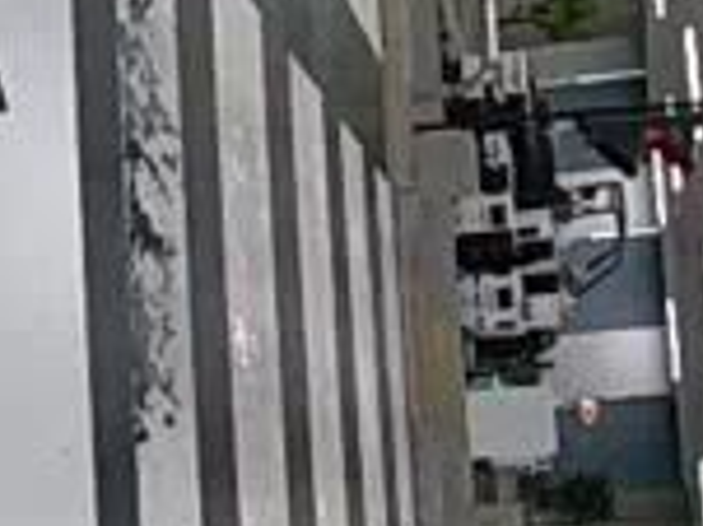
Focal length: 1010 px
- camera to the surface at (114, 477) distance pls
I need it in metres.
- ~2.299 m
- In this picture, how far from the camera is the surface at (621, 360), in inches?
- ~524.3 in
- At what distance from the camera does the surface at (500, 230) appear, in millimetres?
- ~9322 mm
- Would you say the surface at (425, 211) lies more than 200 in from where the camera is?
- yes
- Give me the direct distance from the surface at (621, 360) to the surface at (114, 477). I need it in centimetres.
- ~1179.5 cm
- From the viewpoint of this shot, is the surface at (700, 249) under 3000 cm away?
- yes
